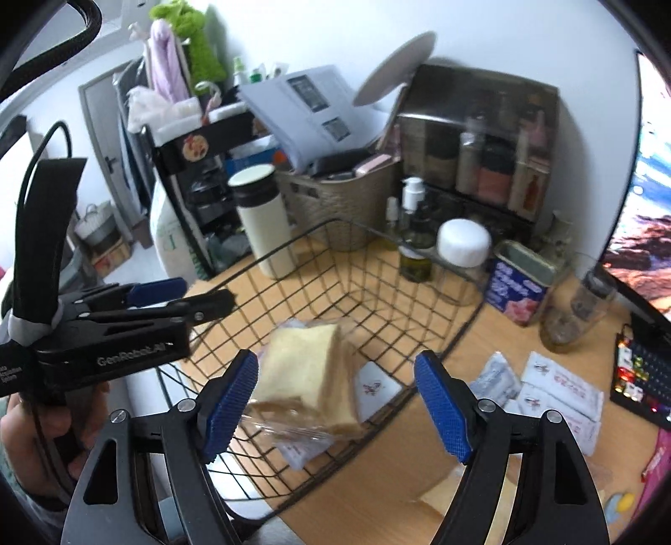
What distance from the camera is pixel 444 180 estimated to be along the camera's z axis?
349 mm

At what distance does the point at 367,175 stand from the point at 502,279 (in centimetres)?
24.1

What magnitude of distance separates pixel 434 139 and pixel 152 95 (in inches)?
19.66

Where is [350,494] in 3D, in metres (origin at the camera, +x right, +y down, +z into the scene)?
(0.016, 0.205, 0.188)

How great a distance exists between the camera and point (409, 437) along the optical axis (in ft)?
0.737

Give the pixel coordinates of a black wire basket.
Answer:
[457, 331]

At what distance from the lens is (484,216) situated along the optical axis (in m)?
0.326

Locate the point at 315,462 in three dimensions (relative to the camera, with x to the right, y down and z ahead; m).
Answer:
(-0.019, 0.182, 0.217)

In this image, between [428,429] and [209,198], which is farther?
[209,198]

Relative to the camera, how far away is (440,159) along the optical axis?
13.08 inches

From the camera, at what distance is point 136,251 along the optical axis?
2.167 m

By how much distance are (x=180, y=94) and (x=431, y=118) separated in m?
0.978

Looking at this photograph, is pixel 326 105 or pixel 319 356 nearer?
pixel 319 356

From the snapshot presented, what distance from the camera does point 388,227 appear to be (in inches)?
16.68

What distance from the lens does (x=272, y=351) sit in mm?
264

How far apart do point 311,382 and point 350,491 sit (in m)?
0.123

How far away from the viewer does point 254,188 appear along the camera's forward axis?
1.013 ft

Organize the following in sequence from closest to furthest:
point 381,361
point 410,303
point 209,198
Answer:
point 381,361 < point 410,303 < point 209,198
